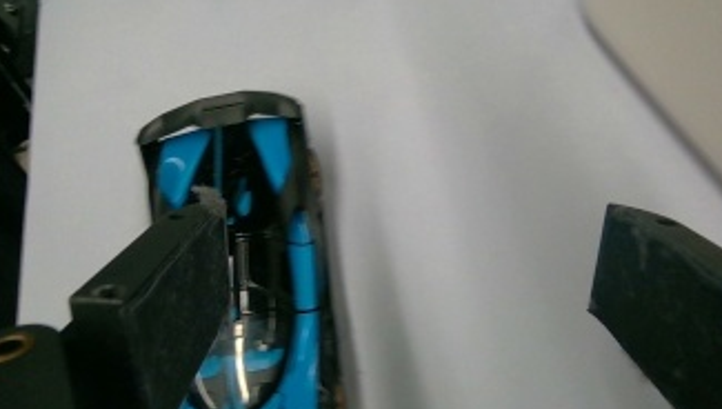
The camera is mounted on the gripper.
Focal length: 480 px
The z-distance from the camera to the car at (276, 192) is eighteen centimetres.
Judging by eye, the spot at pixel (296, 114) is eighteen centimetres from the camera.
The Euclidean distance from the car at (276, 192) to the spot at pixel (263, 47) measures ten centimetres.
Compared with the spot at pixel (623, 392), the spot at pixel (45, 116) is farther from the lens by eight centimetres.
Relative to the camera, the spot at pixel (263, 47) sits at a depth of twenty-four centimetres.
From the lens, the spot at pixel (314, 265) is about seventeen centimetres away.
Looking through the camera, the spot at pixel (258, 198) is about eighteen centimetres away.
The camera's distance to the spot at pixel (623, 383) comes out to seventeen centimetres.
